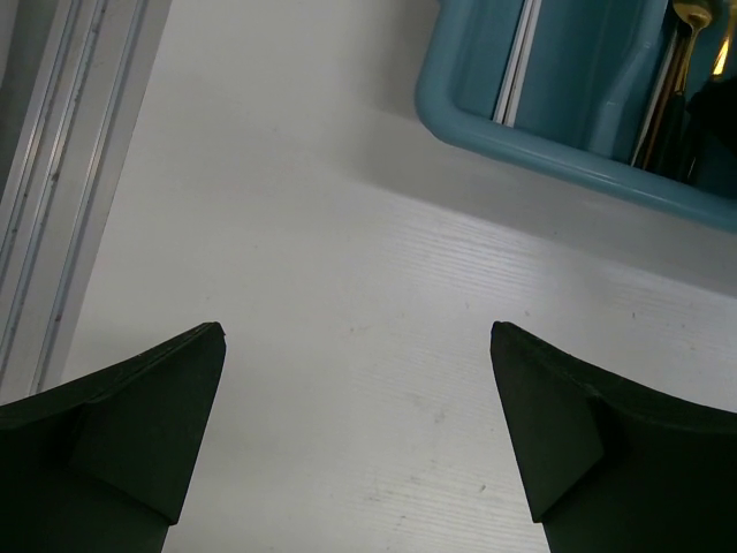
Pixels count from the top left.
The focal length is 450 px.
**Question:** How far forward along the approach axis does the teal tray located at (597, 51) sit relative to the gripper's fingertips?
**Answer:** 25.4 cm

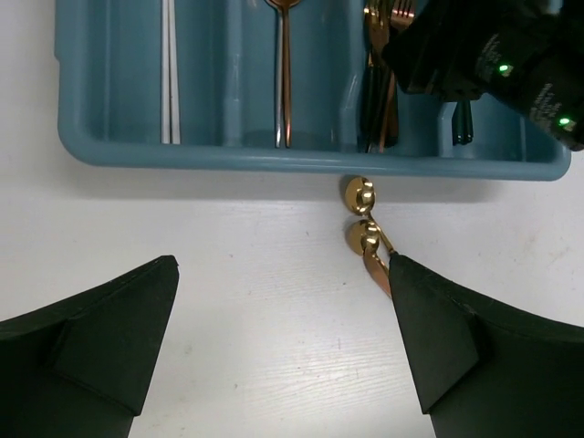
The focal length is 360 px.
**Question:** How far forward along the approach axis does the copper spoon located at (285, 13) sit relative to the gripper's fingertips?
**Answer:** 35.8 cm

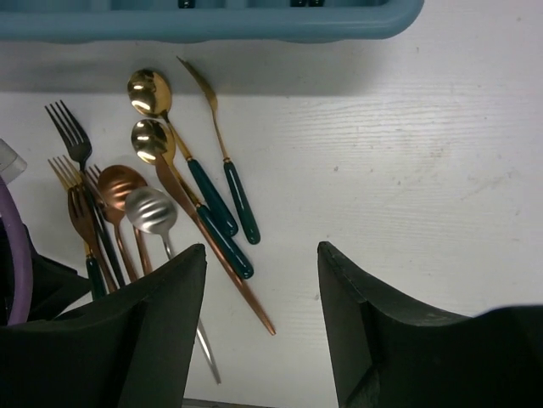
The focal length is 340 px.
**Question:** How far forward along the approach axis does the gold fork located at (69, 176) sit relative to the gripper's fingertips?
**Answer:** 16.9 cm

